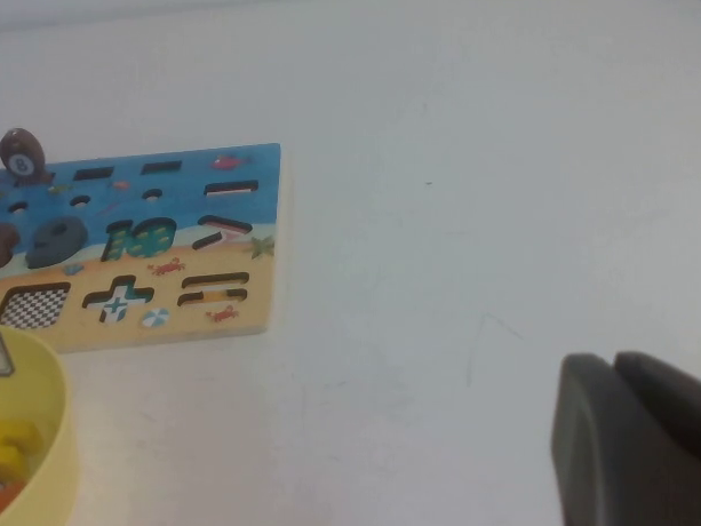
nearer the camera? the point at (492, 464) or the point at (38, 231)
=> The point at (492, 464).
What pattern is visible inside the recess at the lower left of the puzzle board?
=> It has a black and white checkered pattern.
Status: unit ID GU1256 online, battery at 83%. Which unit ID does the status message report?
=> Unit ID GU1256
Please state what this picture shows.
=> The picture shows a white surface with a beach-themed puzzle board and part of a yellow container on the left, and a dark gripper at the lower right.
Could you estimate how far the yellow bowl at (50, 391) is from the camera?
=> 280 millimetres.
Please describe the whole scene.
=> A board with cut-out recesses and a painted sea and sand design lies on a mostly empty white surface. A yellow container holding some small items is partly visible at the lower left. Dark, blurred gripper parts appear at the lower right edge.
